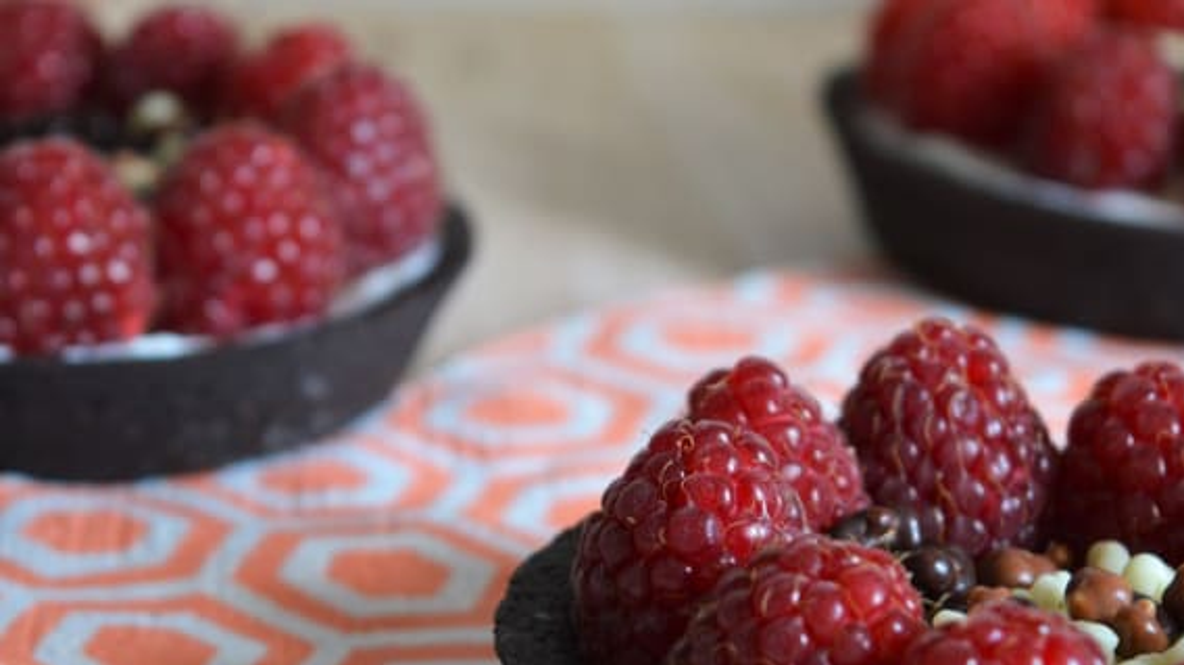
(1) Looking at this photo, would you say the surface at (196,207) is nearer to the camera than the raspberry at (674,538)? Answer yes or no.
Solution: no
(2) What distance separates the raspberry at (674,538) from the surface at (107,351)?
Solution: Around 10.7 cm.
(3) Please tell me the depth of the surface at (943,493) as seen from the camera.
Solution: That's 30.4 cm.
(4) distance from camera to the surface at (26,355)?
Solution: The camera is 36.5 cm from the surface at (26,355).
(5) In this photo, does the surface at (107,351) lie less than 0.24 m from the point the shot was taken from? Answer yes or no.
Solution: no
